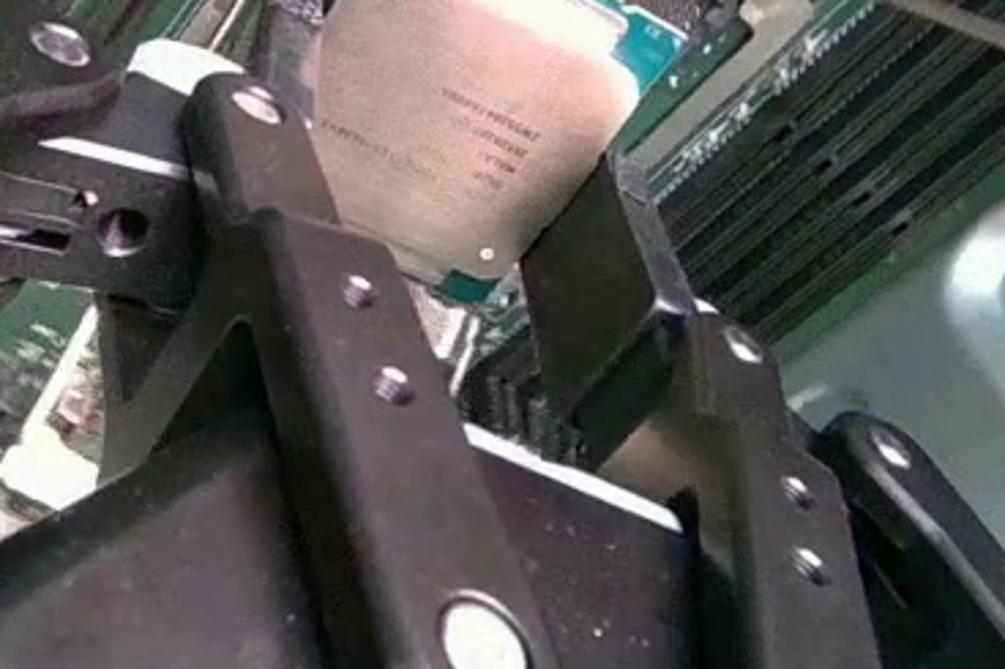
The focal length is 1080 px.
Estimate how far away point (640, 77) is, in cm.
14.6
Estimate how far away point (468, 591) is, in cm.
6.4
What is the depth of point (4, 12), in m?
0.107
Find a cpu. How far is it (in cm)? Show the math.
Position in the image: (476, 107)
Edges: (313, 20), (585, 177)
Size in the image = √((585 − 313)² + (177 − 20)²) = 314 px
True size ≈ 4.4 cm
Distance = focal length × true size ÷ size in the image = 1080 × 4.4 ÷ 314 = 15.1 cm
